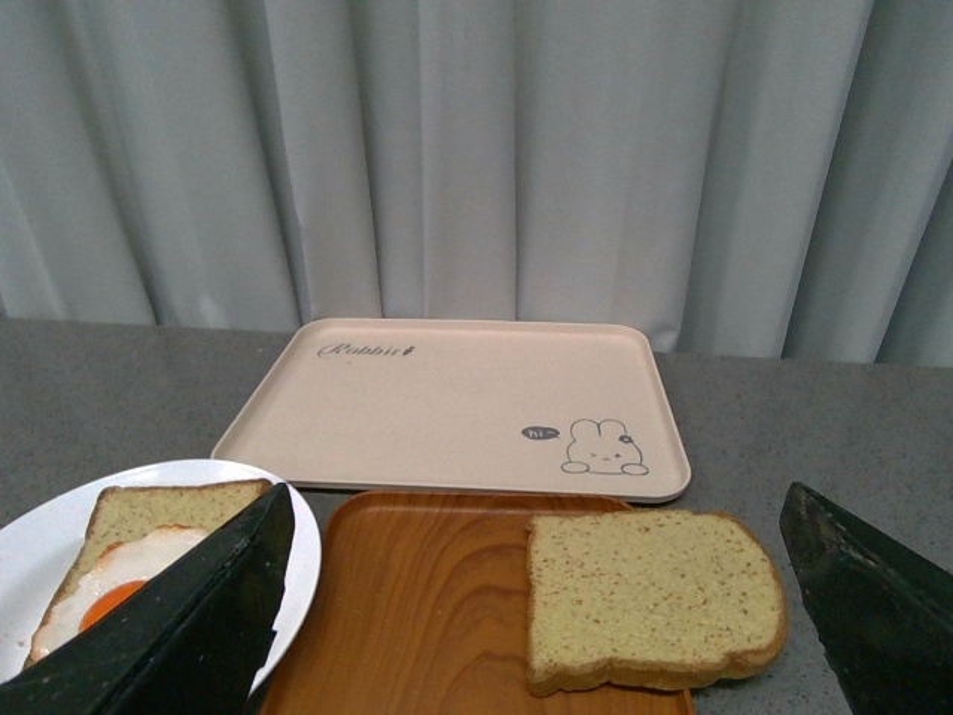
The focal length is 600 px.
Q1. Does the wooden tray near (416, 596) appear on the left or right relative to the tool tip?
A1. left

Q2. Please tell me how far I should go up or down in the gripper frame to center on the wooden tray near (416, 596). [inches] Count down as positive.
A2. 9.5

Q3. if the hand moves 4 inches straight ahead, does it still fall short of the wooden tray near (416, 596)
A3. Yes.

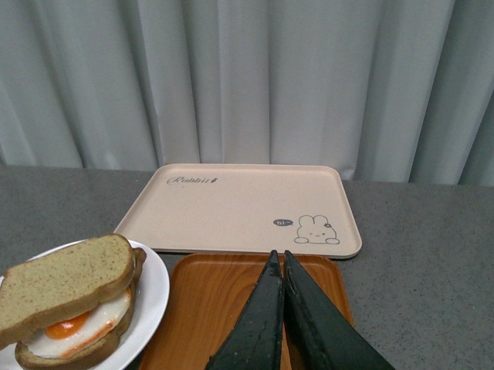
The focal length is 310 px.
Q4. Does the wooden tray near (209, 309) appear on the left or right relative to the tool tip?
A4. left

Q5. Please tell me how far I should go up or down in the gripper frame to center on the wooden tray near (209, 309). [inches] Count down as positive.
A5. 9.4

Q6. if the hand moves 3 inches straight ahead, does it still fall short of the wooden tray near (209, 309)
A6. Yes.

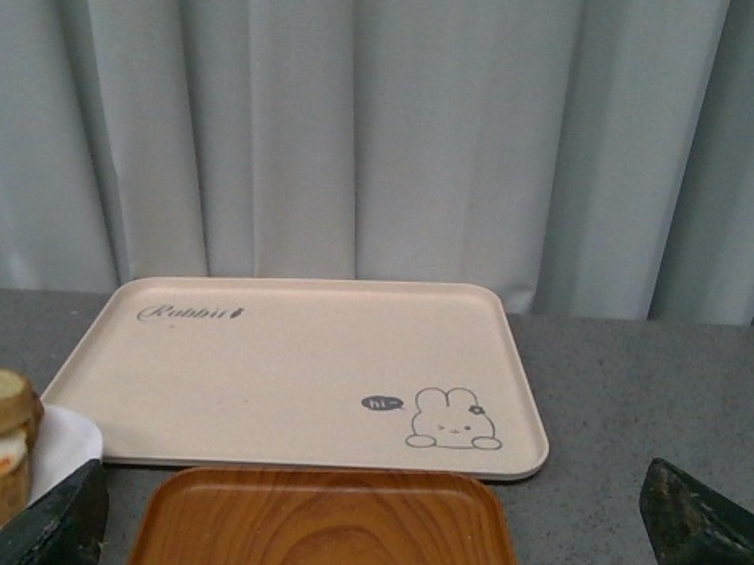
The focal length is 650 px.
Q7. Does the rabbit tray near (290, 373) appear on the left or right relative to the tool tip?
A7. left

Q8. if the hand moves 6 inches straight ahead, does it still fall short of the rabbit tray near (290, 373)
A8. Yes.

